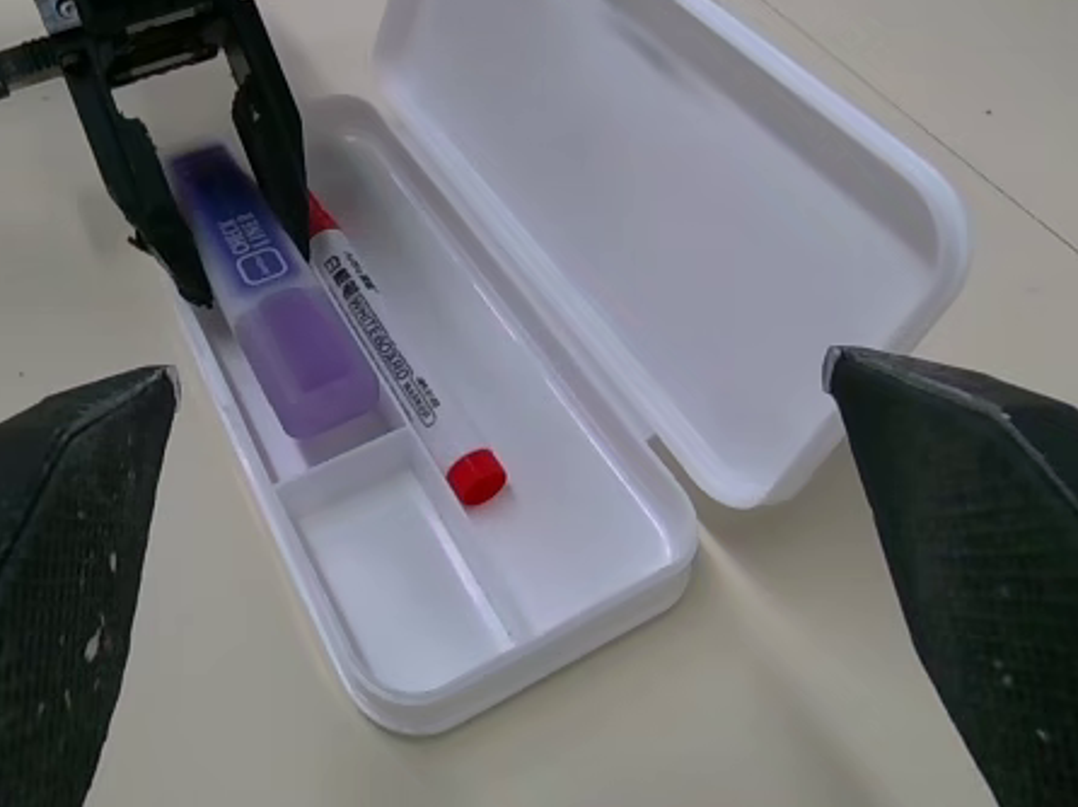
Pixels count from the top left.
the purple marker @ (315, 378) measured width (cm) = 2.5
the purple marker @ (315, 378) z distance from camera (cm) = 23.5
